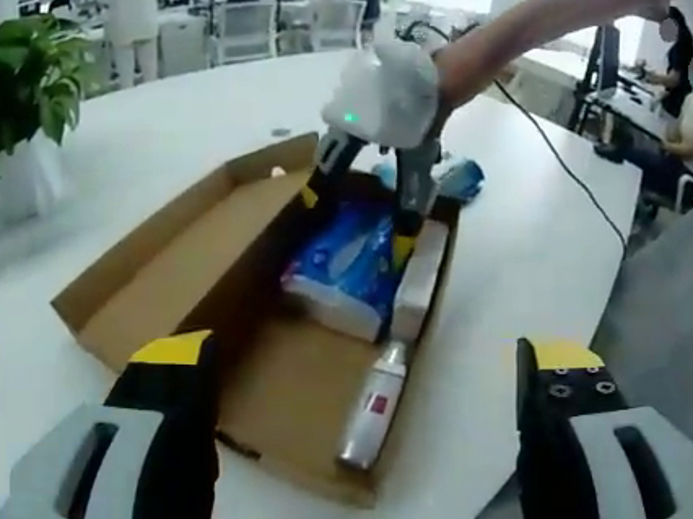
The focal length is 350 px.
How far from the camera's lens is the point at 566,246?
42.7 cm

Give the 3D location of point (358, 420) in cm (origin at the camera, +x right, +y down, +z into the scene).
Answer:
(0.8, 11.9, 23.4)

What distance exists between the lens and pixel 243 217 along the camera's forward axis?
0.334m

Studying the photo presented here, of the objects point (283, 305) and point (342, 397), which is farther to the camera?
point (283, 305)

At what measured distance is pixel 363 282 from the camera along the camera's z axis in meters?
0.292

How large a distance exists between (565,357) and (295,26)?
3717 millimetres

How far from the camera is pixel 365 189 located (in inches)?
14.58

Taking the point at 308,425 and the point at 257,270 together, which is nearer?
the point at 308,425

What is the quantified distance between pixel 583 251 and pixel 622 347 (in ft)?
0.575

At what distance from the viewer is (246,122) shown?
0.635 m

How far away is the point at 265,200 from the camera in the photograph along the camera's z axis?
13.56 inches

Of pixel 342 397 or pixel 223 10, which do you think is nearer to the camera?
pixel 342 397

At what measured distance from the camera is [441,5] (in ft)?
13.963

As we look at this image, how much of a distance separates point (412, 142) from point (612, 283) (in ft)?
1.213

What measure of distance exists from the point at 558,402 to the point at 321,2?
3.266 m

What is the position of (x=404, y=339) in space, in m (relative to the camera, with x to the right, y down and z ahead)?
(0.049, 0.071, 0.294)

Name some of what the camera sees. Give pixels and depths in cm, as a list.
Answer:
- shoe box [189,290]: 24.4 cm

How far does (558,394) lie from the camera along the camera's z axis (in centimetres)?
7.6
